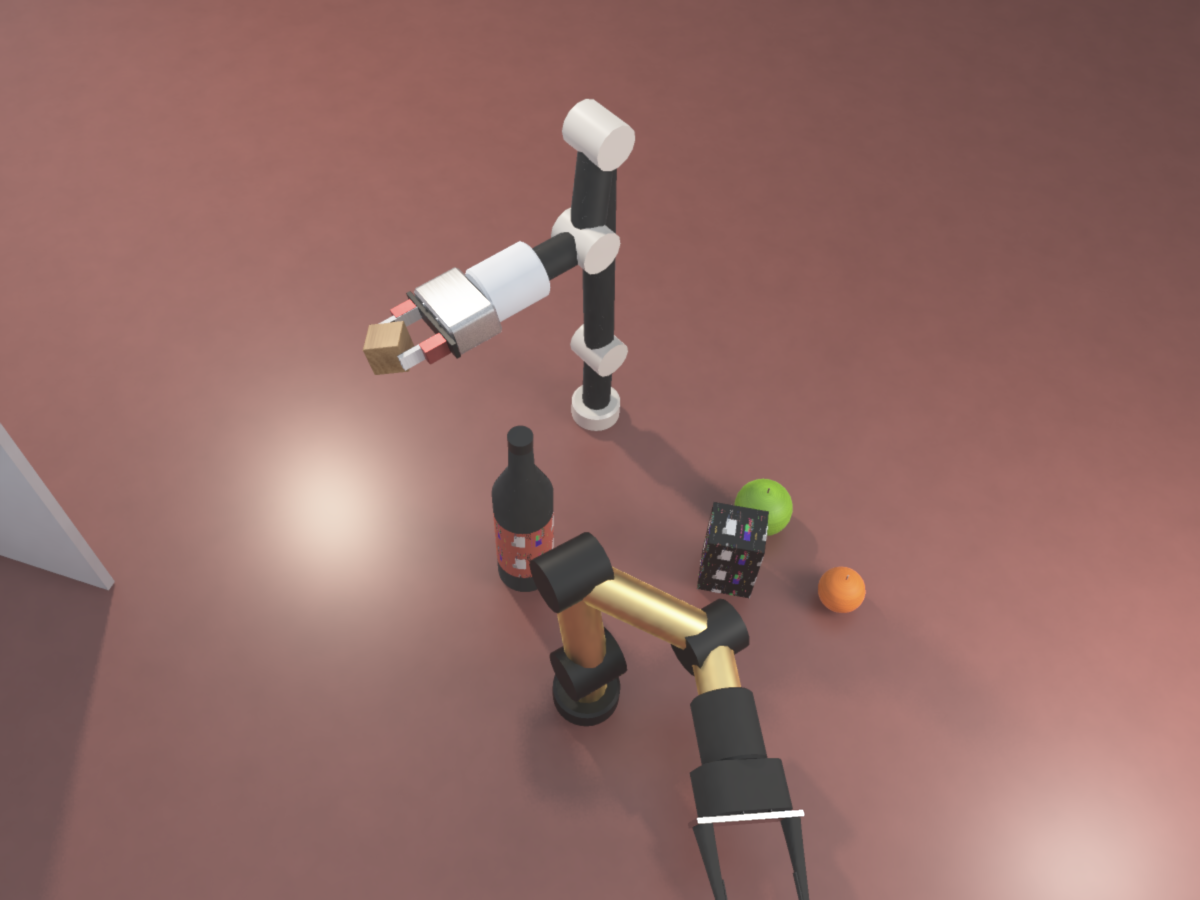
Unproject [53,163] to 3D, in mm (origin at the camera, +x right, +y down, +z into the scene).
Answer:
(-997, -523, 1845)

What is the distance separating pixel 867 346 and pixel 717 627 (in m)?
0.708

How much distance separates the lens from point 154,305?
5.406ft

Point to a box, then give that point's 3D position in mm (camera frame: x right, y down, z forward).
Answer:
(733, 549), at (169, 126, 1280)

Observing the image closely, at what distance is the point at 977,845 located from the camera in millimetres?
1191

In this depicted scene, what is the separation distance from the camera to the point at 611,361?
1416 millimetres

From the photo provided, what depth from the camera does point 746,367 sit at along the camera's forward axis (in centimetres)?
161.8

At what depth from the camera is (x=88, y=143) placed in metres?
1.882

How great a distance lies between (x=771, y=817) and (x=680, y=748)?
0.672 ft

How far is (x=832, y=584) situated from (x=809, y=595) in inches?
2.23

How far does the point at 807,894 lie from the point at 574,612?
37.4cm

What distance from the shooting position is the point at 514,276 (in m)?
1.125

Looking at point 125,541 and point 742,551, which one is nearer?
point 742,551

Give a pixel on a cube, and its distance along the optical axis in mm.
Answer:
[387,347], 1091 mm

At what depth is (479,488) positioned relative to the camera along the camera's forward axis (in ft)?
4.795

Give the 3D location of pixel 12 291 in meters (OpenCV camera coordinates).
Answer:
(-0.961, -0.259, 1.654)

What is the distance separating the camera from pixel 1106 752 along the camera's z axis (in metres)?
1.265

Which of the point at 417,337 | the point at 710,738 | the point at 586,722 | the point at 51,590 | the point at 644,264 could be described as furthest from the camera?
the point at 644,264

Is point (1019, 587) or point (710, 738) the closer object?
point (710, 738)
